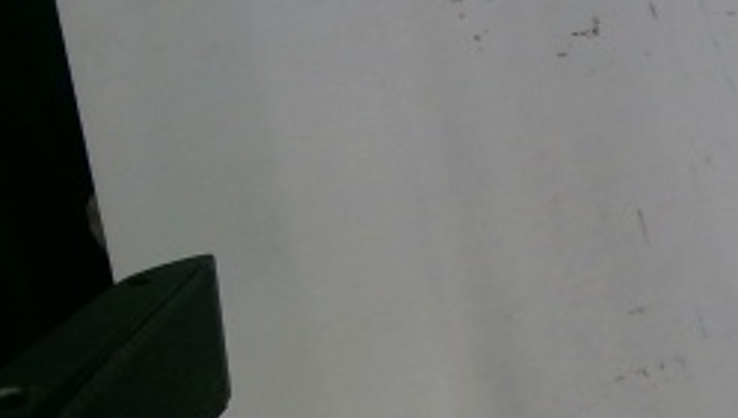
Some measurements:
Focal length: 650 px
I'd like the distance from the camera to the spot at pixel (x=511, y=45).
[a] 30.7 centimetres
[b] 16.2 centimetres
a
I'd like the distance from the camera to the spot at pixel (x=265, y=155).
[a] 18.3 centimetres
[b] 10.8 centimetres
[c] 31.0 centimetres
c
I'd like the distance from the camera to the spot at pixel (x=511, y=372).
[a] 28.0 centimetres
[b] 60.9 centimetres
a
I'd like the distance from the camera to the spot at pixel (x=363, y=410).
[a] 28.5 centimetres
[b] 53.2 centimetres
a
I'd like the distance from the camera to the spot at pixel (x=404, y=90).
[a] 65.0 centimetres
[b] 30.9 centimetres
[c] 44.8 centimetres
b
